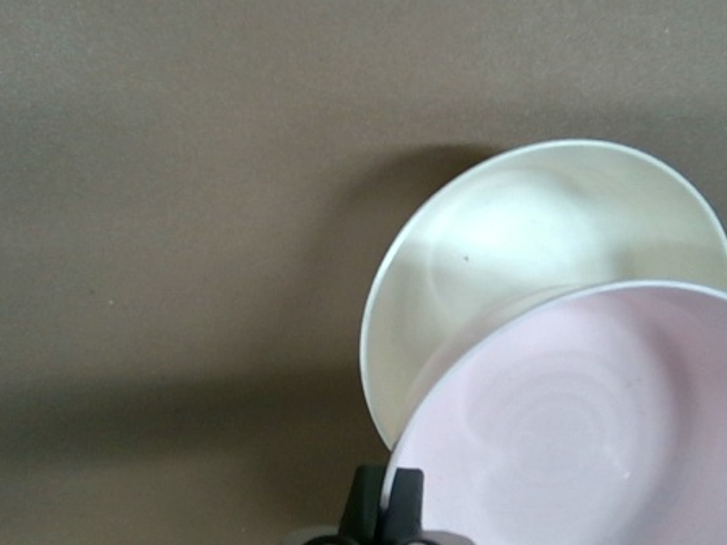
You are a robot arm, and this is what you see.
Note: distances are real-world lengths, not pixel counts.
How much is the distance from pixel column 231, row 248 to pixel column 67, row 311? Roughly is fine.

~54 millimeters

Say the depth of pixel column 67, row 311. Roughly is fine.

~206 millimeters

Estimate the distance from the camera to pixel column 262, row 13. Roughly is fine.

~191 millimeters

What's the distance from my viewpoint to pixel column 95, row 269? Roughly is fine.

~204 millimeters

